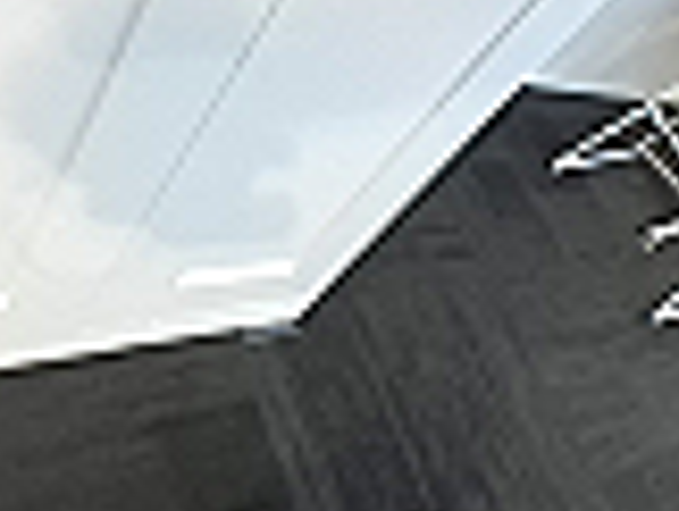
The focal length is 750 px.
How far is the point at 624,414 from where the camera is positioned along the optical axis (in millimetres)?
1615

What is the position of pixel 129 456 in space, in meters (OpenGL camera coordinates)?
(-0.277, -0.267, -1.014)

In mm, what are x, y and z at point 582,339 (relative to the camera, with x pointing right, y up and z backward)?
(553, -190, -1693)

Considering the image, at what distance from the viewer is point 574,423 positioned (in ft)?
4.989

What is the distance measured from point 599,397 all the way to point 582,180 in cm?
74.1

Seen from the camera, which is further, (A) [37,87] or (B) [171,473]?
(B) [171,473]

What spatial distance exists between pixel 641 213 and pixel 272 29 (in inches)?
70.80

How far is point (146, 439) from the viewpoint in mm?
1041

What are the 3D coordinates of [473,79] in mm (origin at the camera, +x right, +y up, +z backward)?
(149, 196, -824)

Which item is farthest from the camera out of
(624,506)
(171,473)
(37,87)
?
(624,506)

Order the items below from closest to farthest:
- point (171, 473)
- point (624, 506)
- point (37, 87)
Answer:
point (37, 87) < point (171, 473) < point (624, 506)

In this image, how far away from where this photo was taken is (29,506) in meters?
0.916

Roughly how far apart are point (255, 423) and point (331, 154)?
0.481m

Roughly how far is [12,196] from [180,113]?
0.173 metres

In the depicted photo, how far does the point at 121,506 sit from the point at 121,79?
23.23 inches

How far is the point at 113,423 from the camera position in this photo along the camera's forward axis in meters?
1.029

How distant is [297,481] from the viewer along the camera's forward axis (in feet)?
3.684

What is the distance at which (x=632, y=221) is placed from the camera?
211.8 centimetres

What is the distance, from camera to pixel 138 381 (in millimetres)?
1084

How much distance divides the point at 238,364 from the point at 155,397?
15.2 cm

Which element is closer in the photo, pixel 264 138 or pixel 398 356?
pixel 264 138

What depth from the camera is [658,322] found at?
74.31 inches
